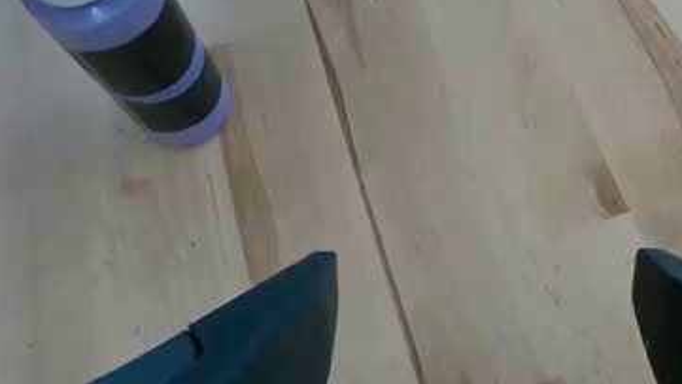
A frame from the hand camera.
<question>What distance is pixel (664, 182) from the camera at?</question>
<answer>Depth: 204 mm.</answer>
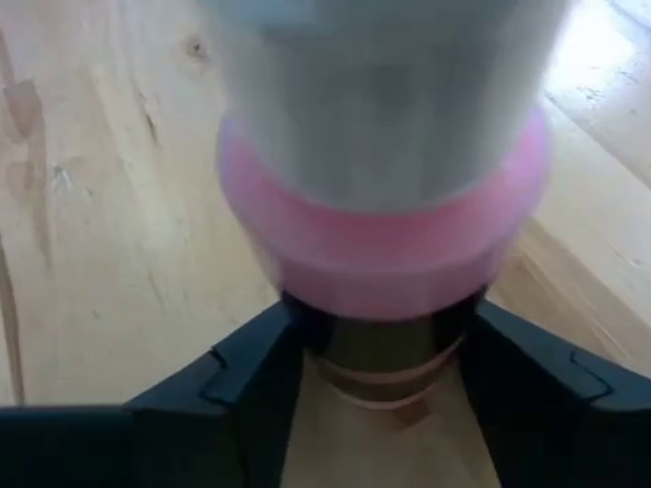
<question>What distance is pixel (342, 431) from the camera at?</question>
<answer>Depth: 101 mm.</answer>
